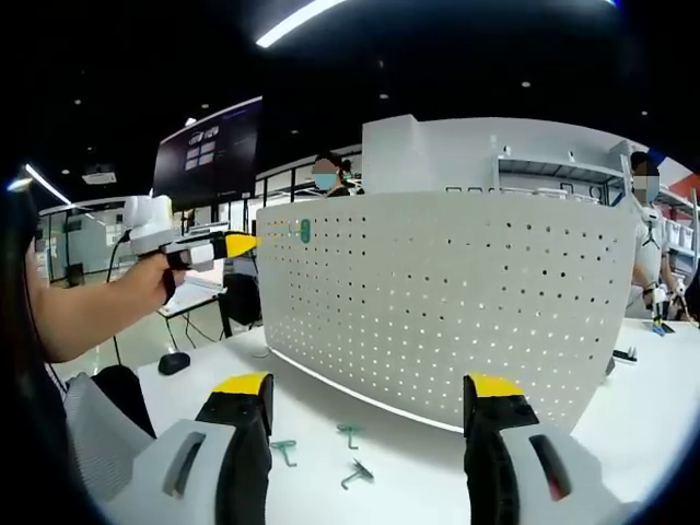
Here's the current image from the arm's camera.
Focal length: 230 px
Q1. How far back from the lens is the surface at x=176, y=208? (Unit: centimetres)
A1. ~63.7 centimetres

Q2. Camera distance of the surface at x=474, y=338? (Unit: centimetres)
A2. ~27.3 centimetres

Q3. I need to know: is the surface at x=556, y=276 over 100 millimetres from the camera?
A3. yes

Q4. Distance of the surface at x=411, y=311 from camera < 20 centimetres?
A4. no

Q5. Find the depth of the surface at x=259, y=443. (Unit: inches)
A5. ~2.5 inches

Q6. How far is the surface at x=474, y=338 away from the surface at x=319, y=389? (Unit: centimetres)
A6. ~32.1 centimetres

